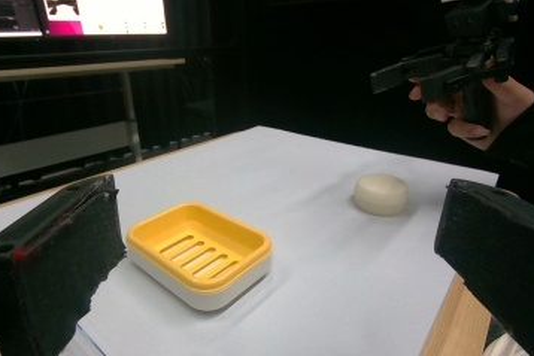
Holding which one near the lens would still let the robot see more of the scene, the round soap or the shallow yellow plastic tray at (205, 253)?
A) the shallow yellow plastic tray
B) the round soap
=> B)
In a left-to-right mirrored copy of this picture, which half holds the round soap: left or right?
A) left
B) right
=> A)
If a lidar swept both from the same distance, which of the shallow yellow plastic tray at (205, 253) or the round soap would it hit with more beams?
A) the round soap
B) the shallow yellow plastic tray
=> B)
